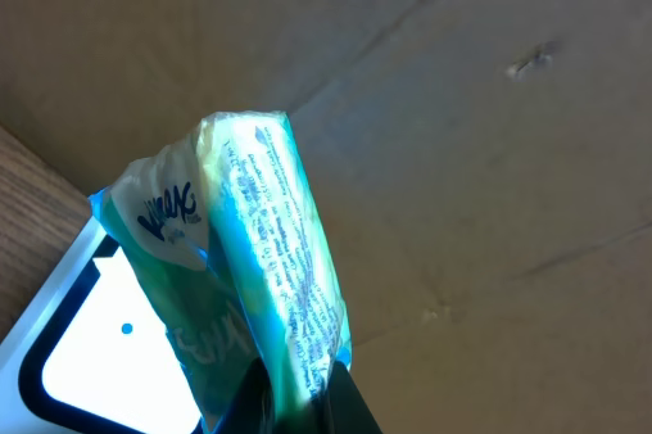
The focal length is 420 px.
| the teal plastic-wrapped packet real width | 0.042 m. |
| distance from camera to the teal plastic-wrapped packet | 0.075 m. |
